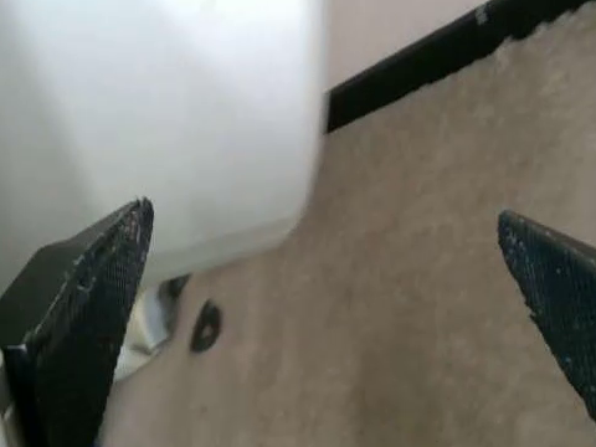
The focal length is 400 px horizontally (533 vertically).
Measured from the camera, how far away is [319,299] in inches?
20.20

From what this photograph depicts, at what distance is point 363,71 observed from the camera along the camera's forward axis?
1.789 ft

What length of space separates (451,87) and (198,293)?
1.463 ft

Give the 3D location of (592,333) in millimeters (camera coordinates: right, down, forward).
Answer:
(61, 17, 88)

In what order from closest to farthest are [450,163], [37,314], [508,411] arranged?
[37,314] → [508,411] → [450,163]

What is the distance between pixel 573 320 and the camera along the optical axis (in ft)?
0.307

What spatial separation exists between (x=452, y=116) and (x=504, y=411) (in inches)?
10.32

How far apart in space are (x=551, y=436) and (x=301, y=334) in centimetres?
26.8

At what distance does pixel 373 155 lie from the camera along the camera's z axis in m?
0.552

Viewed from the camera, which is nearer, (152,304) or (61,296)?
(61,296)

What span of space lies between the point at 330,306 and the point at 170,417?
278mm

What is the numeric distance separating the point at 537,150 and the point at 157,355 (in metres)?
0.581

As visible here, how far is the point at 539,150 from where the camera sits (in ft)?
1.378

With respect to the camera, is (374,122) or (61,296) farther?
(374,122)

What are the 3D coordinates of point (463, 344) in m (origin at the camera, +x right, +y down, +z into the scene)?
(0.154, 0.085, 0.391)

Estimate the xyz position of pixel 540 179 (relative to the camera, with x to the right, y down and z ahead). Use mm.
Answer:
(237, -33, 408)

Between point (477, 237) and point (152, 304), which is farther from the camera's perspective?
point (152, 304)

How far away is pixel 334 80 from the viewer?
55.8 cm

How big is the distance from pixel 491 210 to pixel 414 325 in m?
0.119

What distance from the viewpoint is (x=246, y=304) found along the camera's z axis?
588mm

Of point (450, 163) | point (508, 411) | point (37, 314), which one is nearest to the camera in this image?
point (37, 314)

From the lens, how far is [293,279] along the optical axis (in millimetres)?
552

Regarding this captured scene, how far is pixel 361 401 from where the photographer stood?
1.404ft
